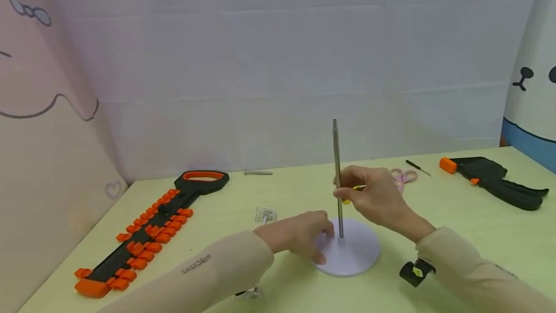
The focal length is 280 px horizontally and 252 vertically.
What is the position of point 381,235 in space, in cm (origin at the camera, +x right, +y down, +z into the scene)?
(18.4, 15.6, 48.1)

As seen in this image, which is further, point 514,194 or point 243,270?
point 514,194

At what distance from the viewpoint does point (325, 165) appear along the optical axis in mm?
710

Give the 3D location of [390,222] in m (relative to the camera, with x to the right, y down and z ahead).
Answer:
(0.144, 0.093, 0.340)

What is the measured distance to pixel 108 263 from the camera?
514 mm

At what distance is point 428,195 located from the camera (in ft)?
1.763

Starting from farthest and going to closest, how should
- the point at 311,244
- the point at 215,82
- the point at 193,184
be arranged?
the point at 193,184, the point at 215,82, the point at 311,244

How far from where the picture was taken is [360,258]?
0.440m

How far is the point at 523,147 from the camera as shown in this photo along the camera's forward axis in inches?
23.96

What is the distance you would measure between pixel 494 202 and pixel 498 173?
0.098 metres

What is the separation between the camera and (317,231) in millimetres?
410

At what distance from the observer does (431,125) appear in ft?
2.110

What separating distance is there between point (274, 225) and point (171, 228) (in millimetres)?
276

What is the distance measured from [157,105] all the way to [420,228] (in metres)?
0.600

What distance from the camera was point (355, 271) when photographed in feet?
1.392

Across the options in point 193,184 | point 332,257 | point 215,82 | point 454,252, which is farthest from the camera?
point 193,184

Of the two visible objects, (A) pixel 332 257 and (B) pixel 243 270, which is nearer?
(B) pixel 243 270

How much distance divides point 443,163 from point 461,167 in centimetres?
3.7

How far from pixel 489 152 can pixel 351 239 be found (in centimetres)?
47.5

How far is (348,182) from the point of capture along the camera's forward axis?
1.303 feet

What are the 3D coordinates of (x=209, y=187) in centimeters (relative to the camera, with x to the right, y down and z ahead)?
(-16.0, 8.1, 68.9)

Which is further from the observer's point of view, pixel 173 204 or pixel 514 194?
pixel 173 204

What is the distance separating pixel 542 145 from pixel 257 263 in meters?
0.674
